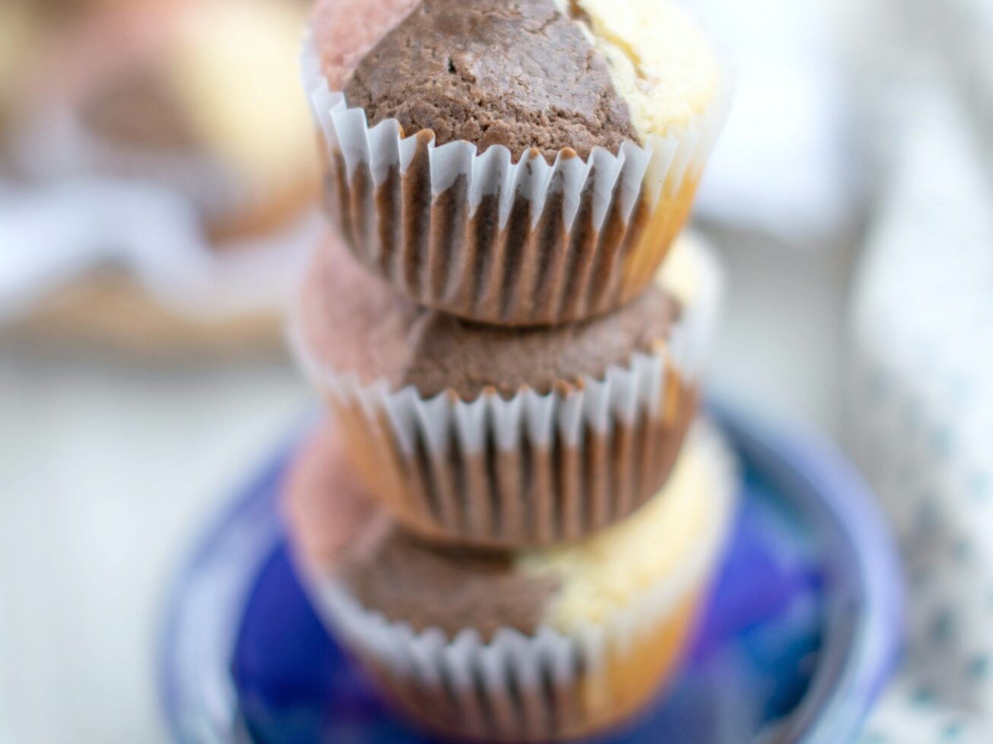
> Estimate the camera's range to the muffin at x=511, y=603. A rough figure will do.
around 345 millimetres
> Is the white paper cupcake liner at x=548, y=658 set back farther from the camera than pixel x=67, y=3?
no
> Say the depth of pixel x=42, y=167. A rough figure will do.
around 511 millimetres
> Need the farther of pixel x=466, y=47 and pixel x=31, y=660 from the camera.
pixel x=31, y=660
